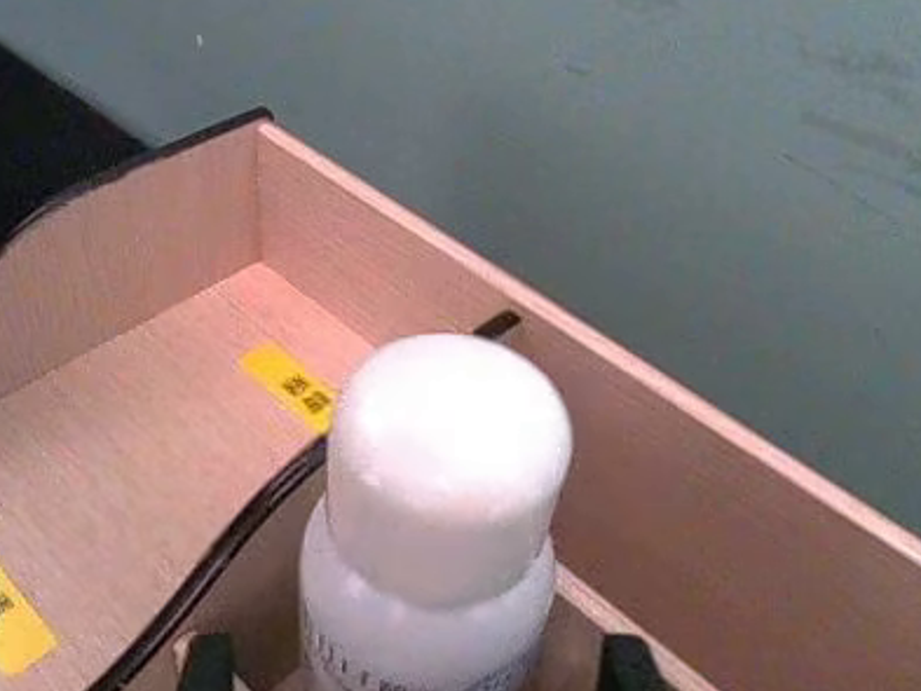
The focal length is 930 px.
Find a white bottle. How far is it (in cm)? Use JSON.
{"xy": [430, 570], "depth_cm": 13.1}
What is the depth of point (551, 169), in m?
0.33
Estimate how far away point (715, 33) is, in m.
0.26
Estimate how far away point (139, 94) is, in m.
0.51
